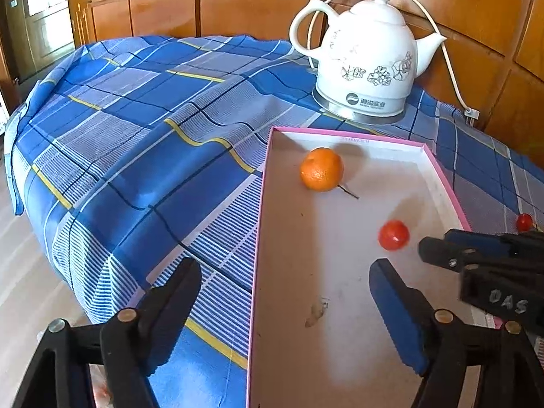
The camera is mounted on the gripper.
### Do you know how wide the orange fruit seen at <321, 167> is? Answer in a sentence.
Width-wise, the orange fruit seen at <321, 167> comes in at 4.0 centimeters.

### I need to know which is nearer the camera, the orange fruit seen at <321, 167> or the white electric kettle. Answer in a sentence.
Looking at the orange fruit seen at <321, 167> and the white electric kettle, what sits nearer the lens is the orange fruit.

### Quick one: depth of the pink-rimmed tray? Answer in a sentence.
The pink-rimmed tray sits 14.1 centimeters from the camera.

